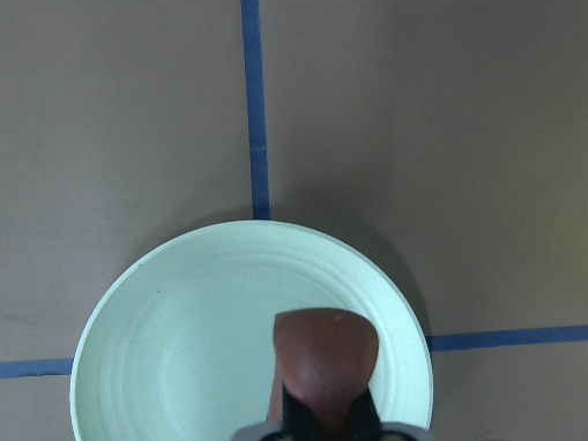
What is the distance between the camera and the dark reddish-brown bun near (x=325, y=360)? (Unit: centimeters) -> The dark reddish-brown bun near (x=325, y=360) sits about 13.9 centimetres away.
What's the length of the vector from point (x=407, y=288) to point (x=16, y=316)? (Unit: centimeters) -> Close to 22.9 centimetres.
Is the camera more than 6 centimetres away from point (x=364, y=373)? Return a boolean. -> True
